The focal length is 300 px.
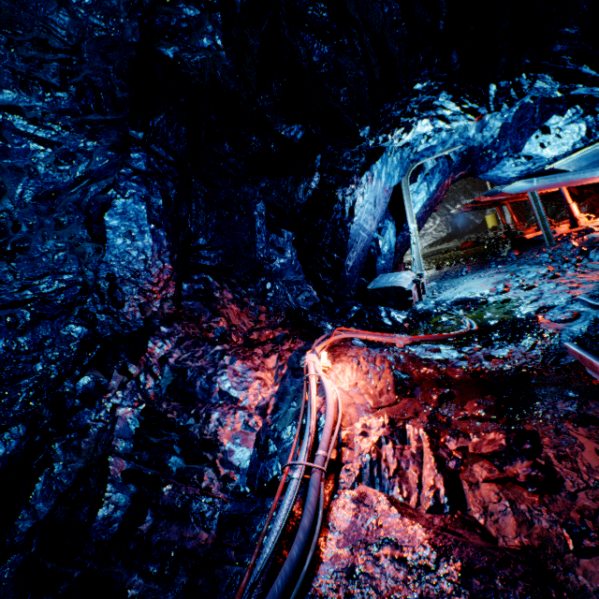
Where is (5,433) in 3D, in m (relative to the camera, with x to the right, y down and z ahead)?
(-2.30, 1.05, 2.34)

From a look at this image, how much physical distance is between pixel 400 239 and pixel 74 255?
916cm

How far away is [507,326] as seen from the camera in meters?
4.76

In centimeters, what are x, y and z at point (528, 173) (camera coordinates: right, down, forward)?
(565, -311, 740)

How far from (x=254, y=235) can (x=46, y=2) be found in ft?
12.4

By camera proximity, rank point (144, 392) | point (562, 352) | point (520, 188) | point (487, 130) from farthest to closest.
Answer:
point (520, 188) > point (487, 130) > point (562, 352) > point (144, 392)

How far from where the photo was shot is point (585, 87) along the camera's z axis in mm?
3584

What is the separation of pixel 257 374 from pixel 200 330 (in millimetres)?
1131

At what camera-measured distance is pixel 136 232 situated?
11.3 ft

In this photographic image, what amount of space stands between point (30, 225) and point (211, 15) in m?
2.55

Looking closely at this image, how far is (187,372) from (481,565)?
9.36ft

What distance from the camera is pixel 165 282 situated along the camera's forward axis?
12.5 ft

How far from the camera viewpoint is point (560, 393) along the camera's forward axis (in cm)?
291

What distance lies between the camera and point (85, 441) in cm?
256

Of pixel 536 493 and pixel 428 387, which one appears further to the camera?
pixel 428 387

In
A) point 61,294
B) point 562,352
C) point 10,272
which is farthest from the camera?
point 562,352

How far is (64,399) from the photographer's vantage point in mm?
2682

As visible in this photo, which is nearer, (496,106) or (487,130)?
(496,106)

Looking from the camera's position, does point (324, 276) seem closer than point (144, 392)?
No

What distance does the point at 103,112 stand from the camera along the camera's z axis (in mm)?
2588

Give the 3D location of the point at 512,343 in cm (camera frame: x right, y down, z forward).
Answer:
(297, 62, 418)

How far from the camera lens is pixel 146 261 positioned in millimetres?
3570

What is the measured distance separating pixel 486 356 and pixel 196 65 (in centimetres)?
499
